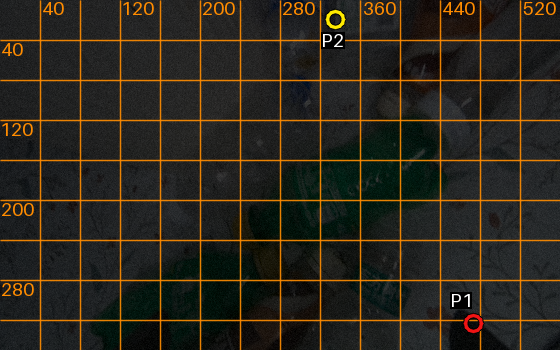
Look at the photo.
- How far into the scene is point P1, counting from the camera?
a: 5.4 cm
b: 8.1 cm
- b
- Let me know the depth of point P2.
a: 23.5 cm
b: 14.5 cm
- a
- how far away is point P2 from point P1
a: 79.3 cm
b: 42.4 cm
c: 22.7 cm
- c
